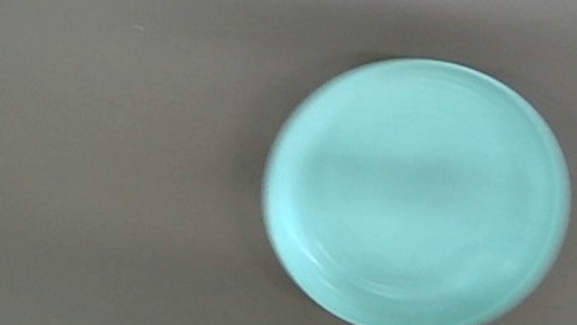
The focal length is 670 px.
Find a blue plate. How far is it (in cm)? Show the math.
Pixel: (417, 184)
Edges: (281, 130), (550, 265)
Apparent size = √((550 - 281)² + (265 - 130)²) = 301 px
Real size ≈ 20.1 cm
Distance = focal length · real size / apparent size = 670 · 20.1 / 301 = 44.7 cm
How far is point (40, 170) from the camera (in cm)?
46.7
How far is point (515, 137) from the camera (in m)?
0.443
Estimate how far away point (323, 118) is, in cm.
43.6
